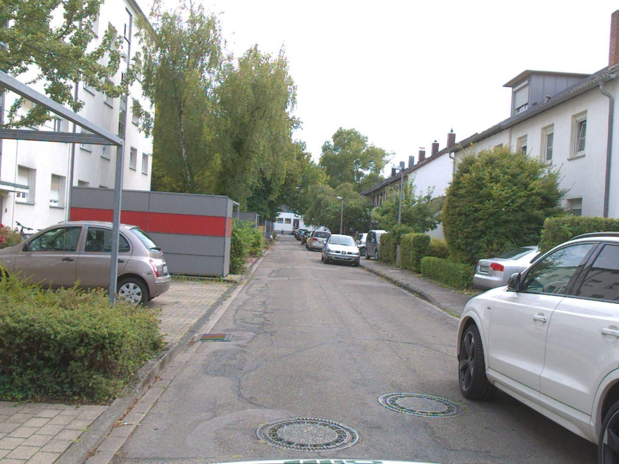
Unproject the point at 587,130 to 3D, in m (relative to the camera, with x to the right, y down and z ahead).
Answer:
(8.73, -3.05, 19.75)

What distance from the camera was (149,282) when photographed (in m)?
11.4

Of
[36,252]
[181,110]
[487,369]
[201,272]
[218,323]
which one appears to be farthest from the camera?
[181,110]

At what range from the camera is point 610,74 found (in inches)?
699

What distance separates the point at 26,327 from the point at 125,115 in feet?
114

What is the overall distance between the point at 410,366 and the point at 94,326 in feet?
11.8

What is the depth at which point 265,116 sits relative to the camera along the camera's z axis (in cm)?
3547

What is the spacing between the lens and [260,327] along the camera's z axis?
9795 mm

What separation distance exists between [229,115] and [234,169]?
3.07m

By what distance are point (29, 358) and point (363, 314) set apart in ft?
23.6

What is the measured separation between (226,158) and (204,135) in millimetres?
1586

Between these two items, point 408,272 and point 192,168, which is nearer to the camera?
point 408,272

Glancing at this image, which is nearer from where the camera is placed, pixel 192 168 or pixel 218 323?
pixel 218 323

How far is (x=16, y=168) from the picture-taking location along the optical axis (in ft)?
74.6

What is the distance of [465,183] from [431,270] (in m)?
4.04

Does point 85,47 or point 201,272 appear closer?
point 85,47

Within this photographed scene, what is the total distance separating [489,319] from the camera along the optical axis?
226 inches

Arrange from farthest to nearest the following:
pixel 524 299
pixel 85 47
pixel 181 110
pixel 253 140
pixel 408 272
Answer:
pixel 181 110 → pixel 253 140 → pixel 408 272 → pixel 85 47 → pixel 524 299

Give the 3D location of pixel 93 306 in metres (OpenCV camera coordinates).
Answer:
(-2.02, 0.66, 5.82)

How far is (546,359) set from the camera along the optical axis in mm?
4707

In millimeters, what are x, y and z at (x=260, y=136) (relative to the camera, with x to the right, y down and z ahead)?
(-2459, -4567, 31358)

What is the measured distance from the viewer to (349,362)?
7390mm

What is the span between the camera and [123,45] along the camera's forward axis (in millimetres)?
6661
